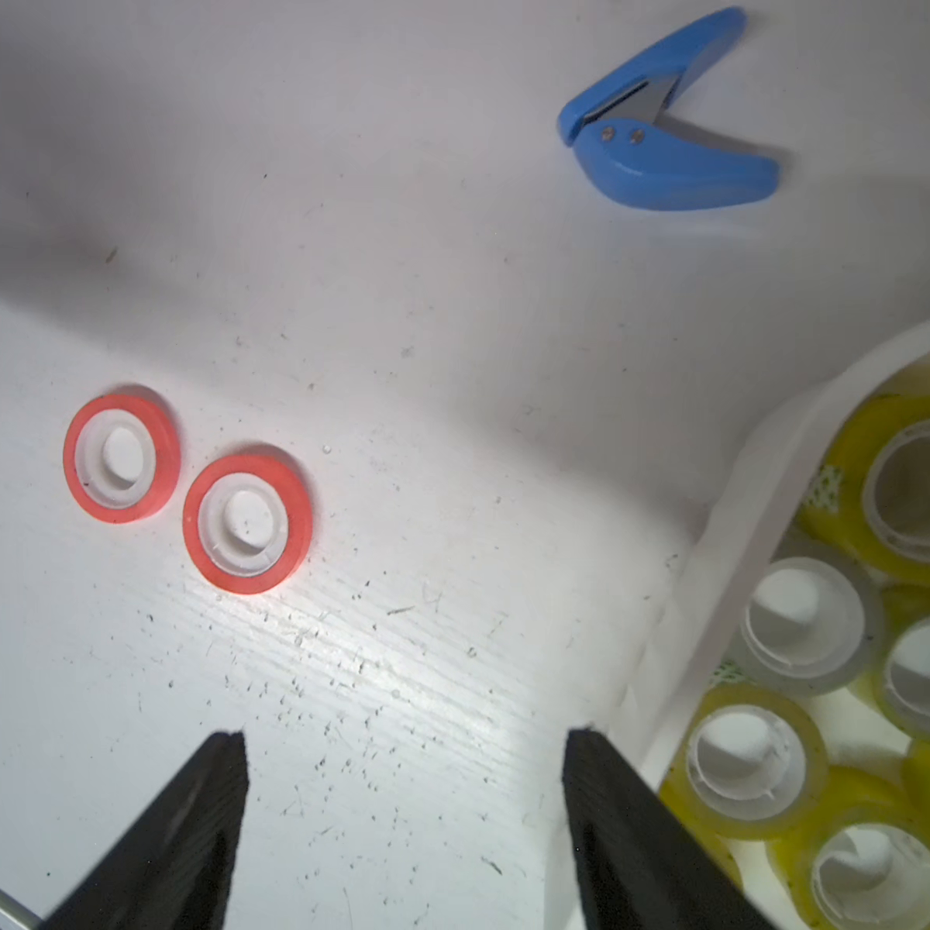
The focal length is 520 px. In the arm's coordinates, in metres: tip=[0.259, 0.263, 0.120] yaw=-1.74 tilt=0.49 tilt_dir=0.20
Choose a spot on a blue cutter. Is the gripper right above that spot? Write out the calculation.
Blue cutter: at (667, 153)
Where the gripper would land: (453, 596)
Error right in the image ≈ 0.068 m
Error up in the image ≈ 0.141 m
Image right, in the arm's axes = (cos(yaw), sin(yaw)) = (cos(-1.74), sin(-1.74)) = (-0.168, -0.986)
Image up, in the arm's axes = (-sin(yaw), cos(yaw)) = (0.986, -0.168)
Move = error right · image right + error up · image up = 0.068 · (-0.168, -0.986) + 0.141 · (0.986, -0.168) = (0.128, -0.091) m
New position = tip + move = (0.259, 0.263) + (0.128, -0.091) = (0.387, 0.172) m
Distance to move = √(0.128² + (-0.091)²) = 0.157 m
Lined up (within 0.02 m)? 0.157 ≥ 0.02, so no
